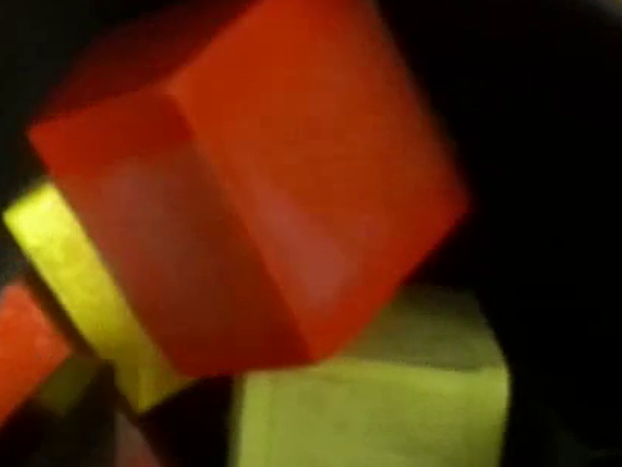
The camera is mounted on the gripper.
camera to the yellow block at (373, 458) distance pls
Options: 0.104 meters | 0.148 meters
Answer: 0.148 meters
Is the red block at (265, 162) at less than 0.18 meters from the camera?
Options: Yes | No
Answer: Yes
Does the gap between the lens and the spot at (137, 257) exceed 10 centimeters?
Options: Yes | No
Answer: Yes
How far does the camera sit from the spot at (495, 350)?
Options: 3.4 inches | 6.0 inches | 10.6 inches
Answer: 6.0 inches
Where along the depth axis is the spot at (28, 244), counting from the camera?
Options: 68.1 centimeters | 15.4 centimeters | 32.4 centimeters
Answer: 15.4 centimeters
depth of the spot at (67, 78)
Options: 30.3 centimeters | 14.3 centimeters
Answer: 14.3 centimeters
